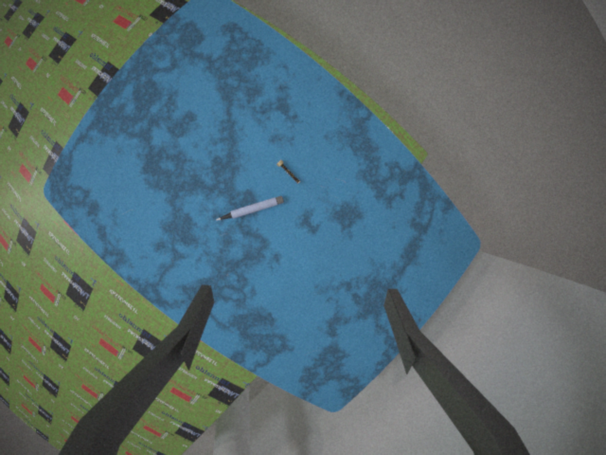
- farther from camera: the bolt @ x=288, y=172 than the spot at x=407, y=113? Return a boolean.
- false
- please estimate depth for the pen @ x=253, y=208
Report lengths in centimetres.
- around 35.7 cm
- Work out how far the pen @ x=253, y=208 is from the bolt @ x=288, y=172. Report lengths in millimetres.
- around 67 mm
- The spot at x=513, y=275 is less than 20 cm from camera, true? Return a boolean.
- false
